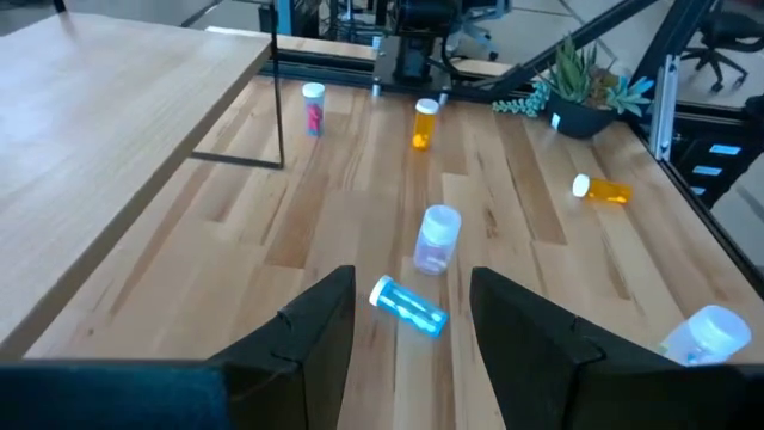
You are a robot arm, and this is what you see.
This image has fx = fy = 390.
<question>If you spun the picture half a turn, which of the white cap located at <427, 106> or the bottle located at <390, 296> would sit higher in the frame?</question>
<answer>the bottle</answer>
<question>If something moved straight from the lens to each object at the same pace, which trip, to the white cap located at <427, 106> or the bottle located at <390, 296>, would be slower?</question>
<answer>the white cap</answer>
